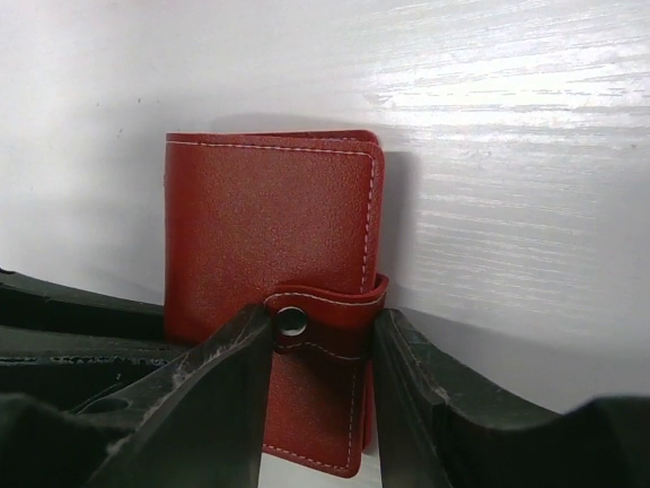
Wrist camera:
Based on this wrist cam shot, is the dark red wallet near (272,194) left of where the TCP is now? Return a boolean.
true

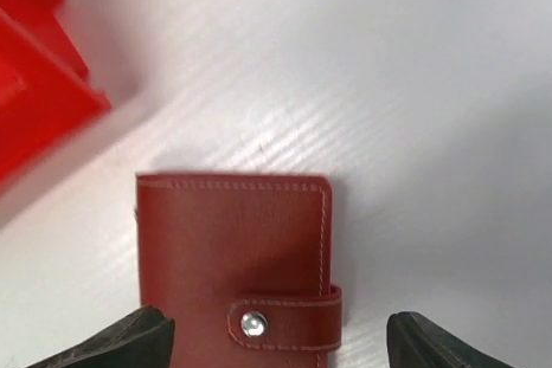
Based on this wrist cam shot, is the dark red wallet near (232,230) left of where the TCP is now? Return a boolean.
true

